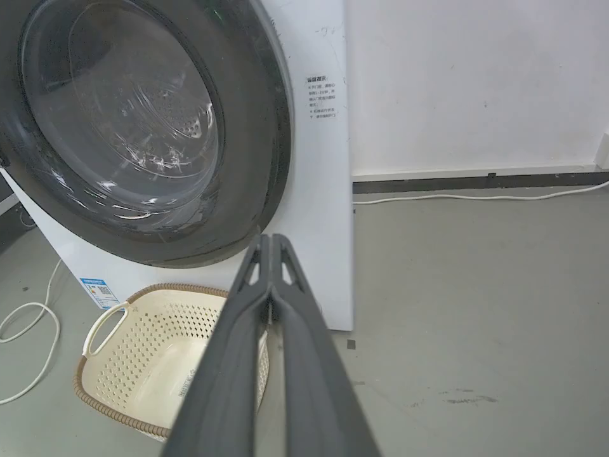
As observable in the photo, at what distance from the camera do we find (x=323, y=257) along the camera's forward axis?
0.509 m

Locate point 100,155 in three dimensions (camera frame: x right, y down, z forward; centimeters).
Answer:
(-34.2, -12.4, 48.0)

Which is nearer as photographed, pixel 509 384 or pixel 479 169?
pixel 509 384

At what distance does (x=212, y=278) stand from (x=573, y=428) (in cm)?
62.1

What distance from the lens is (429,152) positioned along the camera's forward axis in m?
0.957

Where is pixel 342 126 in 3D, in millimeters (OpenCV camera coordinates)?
(44, -120, 375)

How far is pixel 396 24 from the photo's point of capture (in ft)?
2.550

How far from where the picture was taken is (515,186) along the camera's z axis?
0.972 meters

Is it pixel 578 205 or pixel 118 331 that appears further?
pixel 578 205

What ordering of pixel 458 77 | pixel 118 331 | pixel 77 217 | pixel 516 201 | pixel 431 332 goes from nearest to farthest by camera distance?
pixel 77 217, pixel 118 331, pixel 431 332, pixel 458 77, pixel 516 201

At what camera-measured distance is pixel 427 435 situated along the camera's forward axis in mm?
507

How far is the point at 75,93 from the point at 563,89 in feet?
3.492

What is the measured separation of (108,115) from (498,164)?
99.1 cm

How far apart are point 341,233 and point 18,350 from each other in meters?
0.851

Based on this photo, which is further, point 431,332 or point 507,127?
point 507,127

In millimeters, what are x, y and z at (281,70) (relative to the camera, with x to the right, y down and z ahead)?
(-23, -157, 305)

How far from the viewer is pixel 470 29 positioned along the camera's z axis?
2.512ft

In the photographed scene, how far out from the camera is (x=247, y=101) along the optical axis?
1.068 feet

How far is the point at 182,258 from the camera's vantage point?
1.597 feet

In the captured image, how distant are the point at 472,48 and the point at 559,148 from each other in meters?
0.374

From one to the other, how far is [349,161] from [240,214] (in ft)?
0.514

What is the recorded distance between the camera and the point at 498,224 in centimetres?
87.2

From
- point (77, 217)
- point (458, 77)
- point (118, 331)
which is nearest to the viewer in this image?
point (77, 217)
